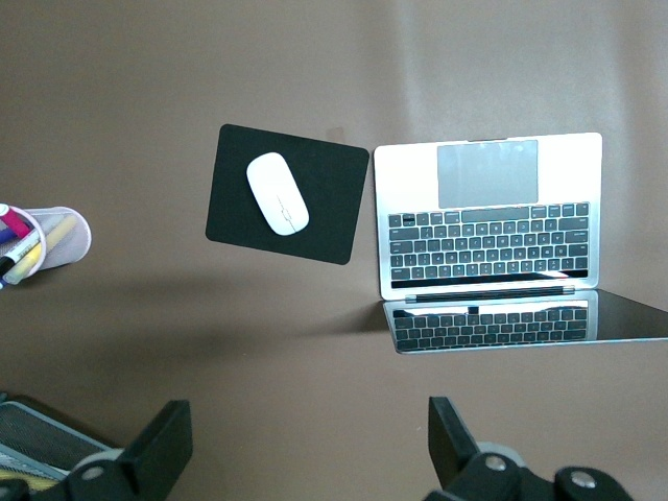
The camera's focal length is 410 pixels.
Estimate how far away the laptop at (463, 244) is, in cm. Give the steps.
Actual span ≈ 30.1 cm
Edges: (379, 250), (600, 236)
Apparent span = √((600 - 379)² + (250 - 236)²) = 221 px
Distance = focal length · actual span / apparent span = 410 · 30.1 / 221 = 55.8 cm
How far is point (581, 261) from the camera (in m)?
0.552
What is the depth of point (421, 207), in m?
0.548
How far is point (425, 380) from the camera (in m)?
0.585
